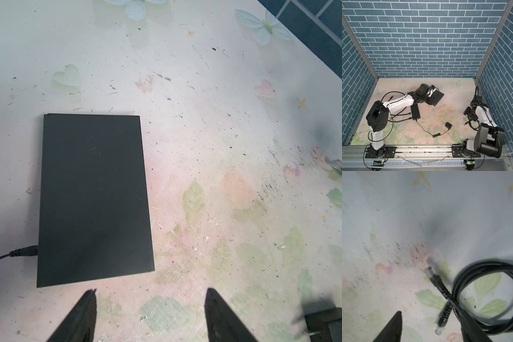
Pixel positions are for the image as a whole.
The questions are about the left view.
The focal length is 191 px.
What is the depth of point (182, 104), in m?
0.27
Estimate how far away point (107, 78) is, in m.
0.26
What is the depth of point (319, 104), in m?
0.32
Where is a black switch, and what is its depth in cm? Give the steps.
Location: (94, 201)
Edge pixels: (95, 114), (95, 279)
Span in pixels = 279 - 114 = 165 px
Actual span ≈ 15.6 cm
Depth = focal length · actual span / span in pixels = 191 · 15.6 / 165 = 18.1 cm
